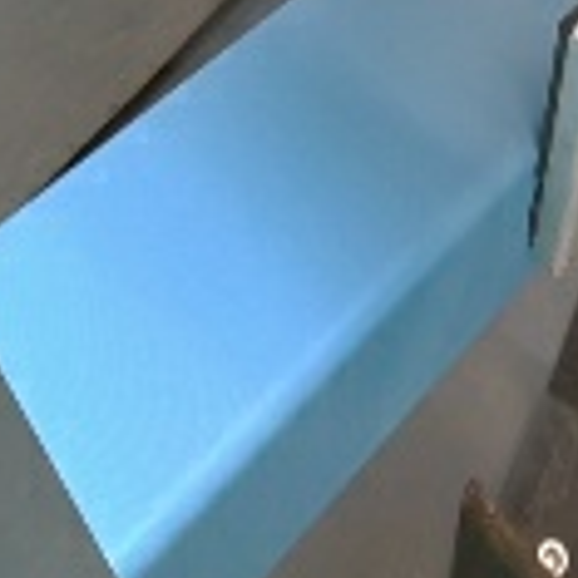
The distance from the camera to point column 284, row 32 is fifteen centimetres.
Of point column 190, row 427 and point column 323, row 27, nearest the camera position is point column 190, row 427.
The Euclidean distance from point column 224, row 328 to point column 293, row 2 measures six centimetres.
